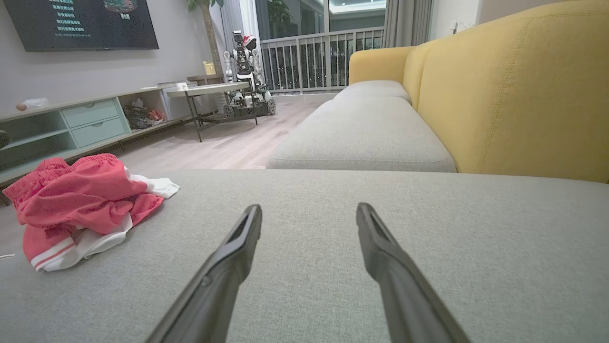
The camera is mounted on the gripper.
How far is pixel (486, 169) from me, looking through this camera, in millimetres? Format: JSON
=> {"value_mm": 561}
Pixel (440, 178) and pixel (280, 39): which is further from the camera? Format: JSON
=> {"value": "pixel (280, 39)"}
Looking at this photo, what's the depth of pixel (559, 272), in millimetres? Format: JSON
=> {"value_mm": 228}
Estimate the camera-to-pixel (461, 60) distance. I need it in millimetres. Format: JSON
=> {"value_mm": 705}
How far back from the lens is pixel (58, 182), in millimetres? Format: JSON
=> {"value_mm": 297}
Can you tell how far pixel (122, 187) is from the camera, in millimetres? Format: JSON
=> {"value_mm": 362}
